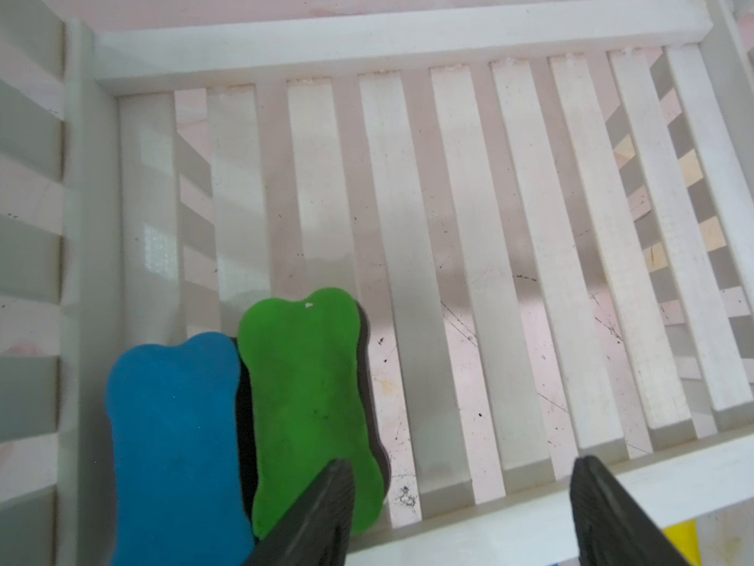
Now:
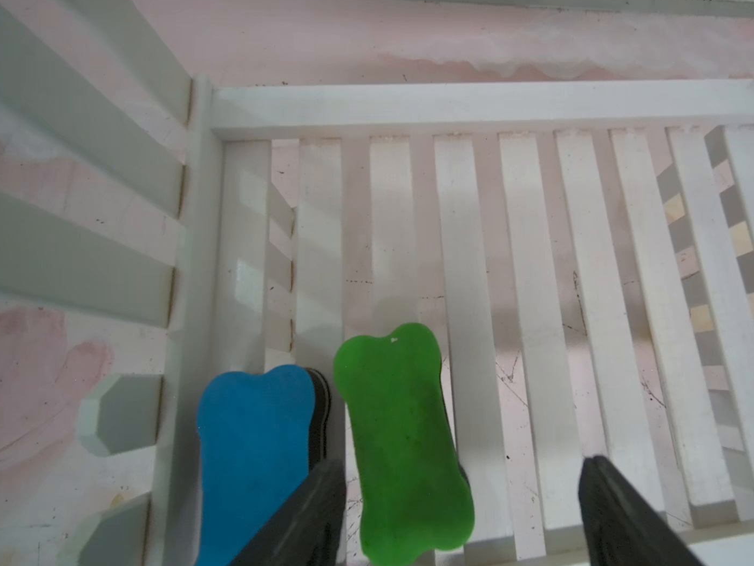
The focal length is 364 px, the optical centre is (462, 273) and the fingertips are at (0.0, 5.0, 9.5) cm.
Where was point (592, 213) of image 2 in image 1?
[534, 146]
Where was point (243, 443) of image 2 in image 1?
[159, 419]
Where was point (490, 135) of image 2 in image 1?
[420, 71]
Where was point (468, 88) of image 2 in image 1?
[390, 18]
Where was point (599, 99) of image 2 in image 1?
[534, 22]
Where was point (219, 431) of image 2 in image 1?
[131, 410]
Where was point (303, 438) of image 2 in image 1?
[230, 408]
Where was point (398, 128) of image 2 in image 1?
[316, 68]
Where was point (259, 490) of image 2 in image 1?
[182, 467]
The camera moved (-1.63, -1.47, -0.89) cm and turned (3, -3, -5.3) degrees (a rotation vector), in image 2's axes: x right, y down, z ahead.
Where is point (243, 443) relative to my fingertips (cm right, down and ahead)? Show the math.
Match in image 1: (159, 419)
Lens distortion: small
With the camera's turn undone = (159, 419) rotated by (-3, 3, 5.3) degrees = (172, 407)
Shift in x = 172 − 243 = -71 px
Pixels from centre = 172 − 462 = -290 px
Depth = (focal length × move right − pixels from centre × move ahead) ÷ shift = (364 × (-1.63) − (-290) × (-0.89)) ÷ (-71) = (-593.32 − 258.1) ÷ (-71) = -851.42 ÷ (-71) = 12.0 cm
Right of the camera ≈ -7.2 cm
Down from the camera ≈ 5.3 cm
From the fingertips = (right, down, depth) − fingertips = (-7.2, 5.3, 12.0) − (0.0, 5.0, 9.5) = (-7.2, 0.3, 2.5) cm
Between the fingers? no
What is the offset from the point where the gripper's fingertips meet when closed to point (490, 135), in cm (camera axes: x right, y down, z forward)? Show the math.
Match in image 1: (420, 71)
Lens distortion: small
With the camera's turn undone = (420, 71) rotated by (-3, 3, 5.3) degrees = (457, 94)
Shift in y = 94 − 135 = -41 px
Pixels from centre = 94 − 273 = -179 px
Depth = (focal length × move down − pixels from centre × move ahead) ÷ shift = (364 × (-1.47) − (-179) × (-0.89)) ÷ (-41) = (-535.08 − 159.31) ÷ (-41) = -694.39 ÷ (-41) = 16.9 cm
Right of the camera ≈ 1.3 cm
Down from the camera ≈ -6.0 cm
From the fingertips = (right, down, depth) − fingertips = (1.3, -6.0, 16.9) − (0.0, 5.0, 9.5) = (1.3, -11.0, 7.4) cm
Between the fingers? no
